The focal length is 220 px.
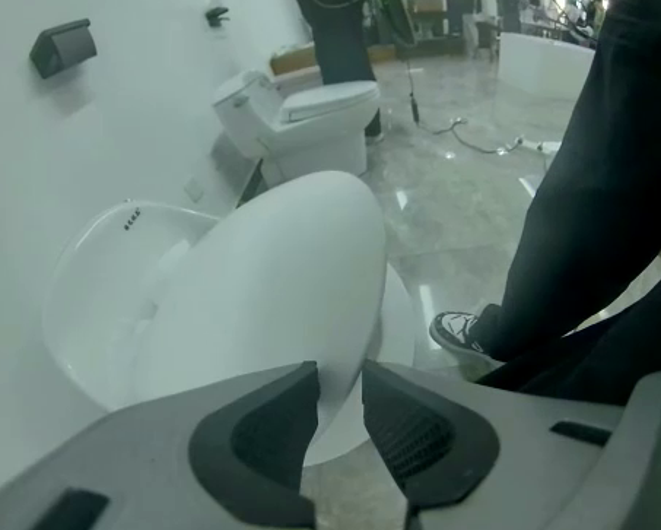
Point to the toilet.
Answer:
(102, 295)

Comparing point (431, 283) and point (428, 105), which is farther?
point (428, 105)

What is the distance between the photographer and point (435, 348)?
0.602m

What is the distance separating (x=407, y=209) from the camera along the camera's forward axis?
92.6 centimetres

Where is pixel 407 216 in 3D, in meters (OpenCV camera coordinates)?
(0.332, -0.206, 0.903)

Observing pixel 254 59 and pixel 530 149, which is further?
pixel 254 59

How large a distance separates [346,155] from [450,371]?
102.9 cm

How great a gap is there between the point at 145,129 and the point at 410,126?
62.26 inches

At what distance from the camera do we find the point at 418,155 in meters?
1.141

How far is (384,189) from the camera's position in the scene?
3.422 ft

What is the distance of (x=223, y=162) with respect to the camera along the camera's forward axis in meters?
1.052

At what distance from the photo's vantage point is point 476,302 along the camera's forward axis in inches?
24.92

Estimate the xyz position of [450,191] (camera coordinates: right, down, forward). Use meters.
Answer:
(0.558, -0.338, 0.922)

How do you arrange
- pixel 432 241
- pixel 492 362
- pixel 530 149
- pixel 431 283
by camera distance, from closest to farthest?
pixel 492 362, pixel 431 283, pixel 432 241, pixel 530 149

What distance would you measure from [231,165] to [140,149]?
56.2 centimetres

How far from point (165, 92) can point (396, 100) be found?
1951mm

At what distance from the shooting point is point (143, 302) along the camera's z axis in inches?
13.90

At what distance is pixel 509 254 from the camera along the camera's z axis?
681 millimetres
